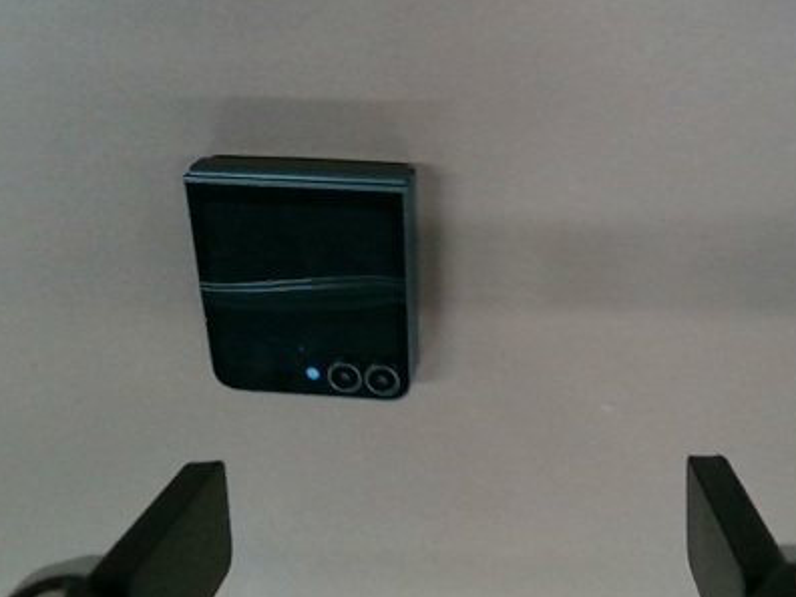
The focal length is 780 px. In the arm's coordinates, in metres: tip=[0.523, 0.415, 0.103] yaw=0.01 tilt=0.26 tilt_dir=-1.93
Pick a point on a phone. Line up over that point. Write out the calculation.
Phone: at (302, 276)
Spot straight below the gripper: (504, 257)
Offset right in the picture ≈ -0.064 m
Offset up in the picture ≈ -0.001 m
Picture right, in the arm's axes = (cos(yaw), sin(yaw)) = (cos(0.01), sin(0.01)) = (1.000, 0.010)
Picture up, in the arm's axes = (-sin(yaw), cos(yaw)) = (-0.010, 1.000)
Move = offset right × picture right + offset up × picture up = -0.064 × (1.000, 0.010) + (-0.001) × (-0.010, 1.000) = (-0.064, -0.002) m
Target = tip + move = (0.523, 0.415) + (-0.064, -0.002) = (0.459, 0.413) m
Length of the move = √((-0.064)² + (-0.002)²) = 0.064 m
Lined up before moving (within 0.02 m)? 0.064 ≥ 0.02, so no
